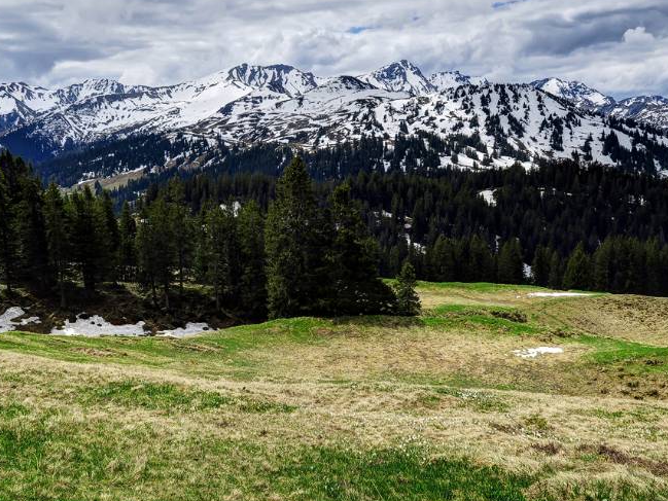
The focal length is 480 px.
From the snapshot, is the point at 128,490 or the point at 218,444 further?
the point at 218,444

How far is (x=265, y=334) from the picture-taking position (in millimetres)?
42641

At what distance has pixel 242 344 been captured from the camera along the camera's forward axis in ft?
128

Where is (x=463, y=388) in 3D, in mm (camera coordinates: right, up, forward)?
(7498, -8005, 28275)

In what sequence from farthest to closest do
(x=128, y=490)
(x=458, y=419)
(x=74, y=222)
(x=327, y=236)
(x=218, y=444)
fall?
(x=74, y=222), (x=327, y=236), (x=458, y=419), (x=218, y=444), (x=128, y=490)

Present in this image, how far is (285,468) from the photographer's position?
47.4 feet

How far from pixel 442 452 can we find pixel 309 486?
4.97 meters

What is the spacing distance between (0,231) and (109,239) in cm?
1376

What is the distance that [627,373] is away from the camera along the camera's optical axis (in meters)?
30.4

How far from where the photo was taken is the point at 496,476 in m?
14.2

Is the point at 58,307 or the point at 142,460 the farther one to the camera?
the point at 58,307

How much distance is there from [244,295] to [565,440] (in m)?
56.4

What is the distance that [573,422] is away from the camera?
68.2 ft

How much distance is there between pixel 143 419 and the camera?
1723 cm

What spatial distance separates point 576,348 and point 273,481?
31287mm

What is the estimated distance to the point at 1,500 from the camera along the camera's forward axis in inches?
422

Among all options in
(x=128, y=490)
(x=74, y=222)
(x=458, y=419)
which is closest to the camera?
(x=128, y=490)

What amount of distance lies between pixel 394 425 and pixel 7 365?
1711 cm

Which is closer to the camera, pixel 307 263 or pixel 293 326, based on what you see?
pixel 293 326

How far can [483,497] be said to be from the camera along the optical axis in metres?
13.0

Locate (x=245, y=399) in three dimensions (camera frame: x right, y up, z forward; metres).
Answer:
(-3.83, -6.42, 20.60)

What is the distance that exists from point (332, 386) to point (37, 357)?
51.0 feet

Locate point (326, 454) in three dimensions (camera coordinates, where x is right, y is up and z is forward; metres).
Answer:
(-0.25, -6.62, 15.68)
